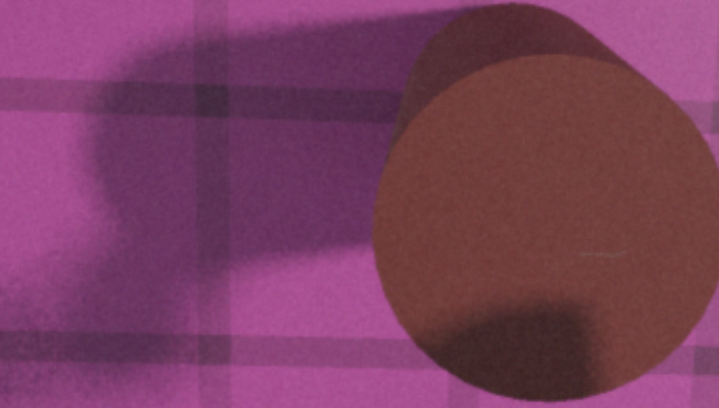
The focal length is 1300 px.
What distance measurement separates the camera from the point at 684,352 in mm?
217

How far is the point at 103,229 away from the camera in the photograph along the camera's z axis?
0.22 meters

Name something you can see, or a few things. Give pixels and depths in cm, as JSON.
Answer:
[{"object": "cylinder", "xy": [544, 210], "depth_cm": 13.0}]

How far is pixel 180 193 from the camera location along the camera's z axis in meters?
0.22

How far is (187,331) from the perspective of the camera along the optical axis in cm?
22.2
